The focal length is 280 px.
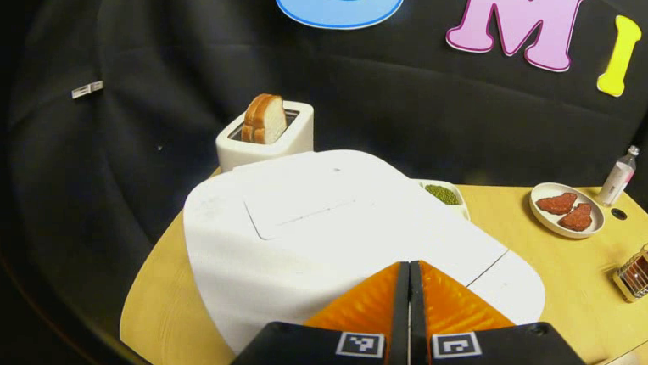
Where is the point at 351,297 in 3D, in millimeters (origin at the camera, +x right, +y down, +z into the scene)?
(9, 63, 120)

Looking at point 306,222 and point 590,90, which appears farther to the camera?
point 590,90

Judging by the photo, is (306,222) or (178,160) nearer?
(306,222)

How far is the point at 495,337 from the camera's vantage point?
0.063 meters

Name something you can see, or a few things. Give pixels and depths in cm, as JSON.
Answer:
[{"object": "plate", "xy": [567, 210], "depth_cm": 42.7}, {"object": "rice cooker", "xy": [337, 236], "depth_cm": 19.8}, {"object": "toaster", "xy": [254, 154], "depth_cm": 35.3}, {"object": "bottle", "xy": [618, 175], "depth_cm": 36.8}]

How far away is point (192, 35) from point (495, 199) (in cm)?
80.5

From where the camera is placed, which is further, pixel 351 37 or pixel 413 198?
pixel 351 37

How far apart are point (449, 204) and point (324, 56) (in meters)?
0.430

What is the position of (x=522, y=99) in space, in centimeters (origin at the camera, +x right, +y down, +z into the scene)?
(46.6, -21.6, 49.1)

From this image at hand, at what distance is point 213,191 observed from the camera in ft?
0.776

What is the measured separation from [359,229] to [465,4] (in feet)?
1.781

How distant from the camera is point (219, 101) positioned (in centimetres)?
58.3

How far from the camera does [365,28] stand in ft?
1.502

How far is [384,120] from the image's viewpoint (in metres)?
0.583

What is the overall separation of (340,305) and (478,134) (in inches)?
24.38

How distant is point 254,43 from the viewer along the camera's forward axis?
49.6 cm

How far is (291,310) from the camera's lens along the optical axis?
15.2 centimetres

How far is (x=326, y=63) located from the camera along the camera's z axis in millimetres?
516
